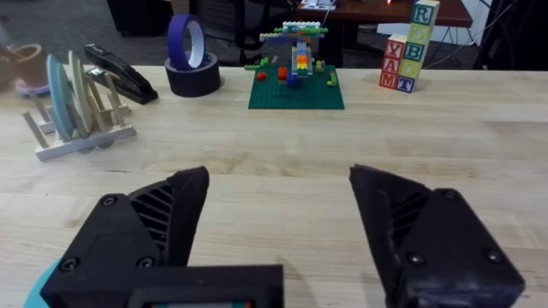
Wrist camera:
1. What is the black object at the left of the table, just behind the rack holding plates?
a stapler
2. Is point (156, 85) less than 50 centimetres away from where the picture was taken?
no
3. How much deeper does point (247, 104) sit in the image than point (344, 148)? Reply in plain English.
Something like 9.3 centimetres.
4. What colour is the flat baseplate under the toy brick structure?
dark green
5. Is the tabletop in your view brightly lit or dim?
bright
